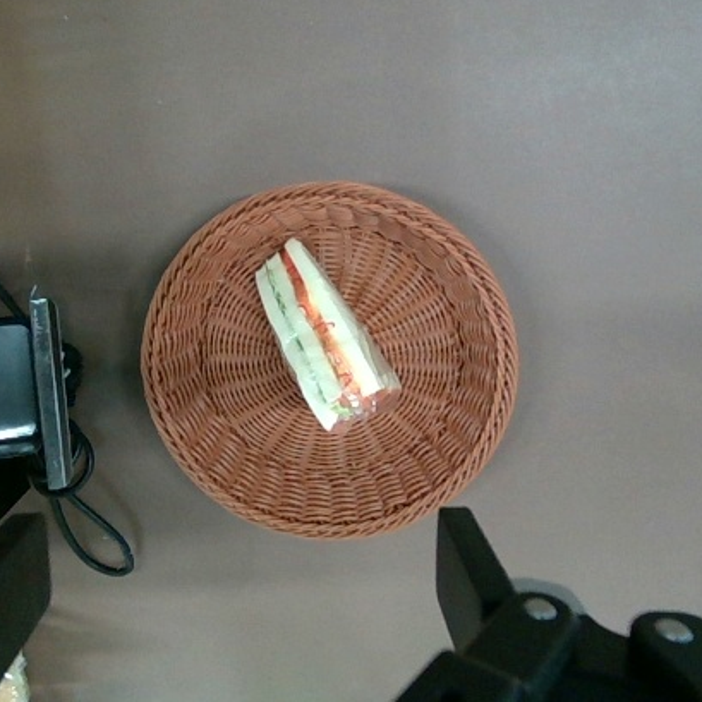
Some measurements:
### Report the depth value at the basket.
Approximately 57.2 centimetres.

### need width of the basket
Approximately 28.9 centimetres.

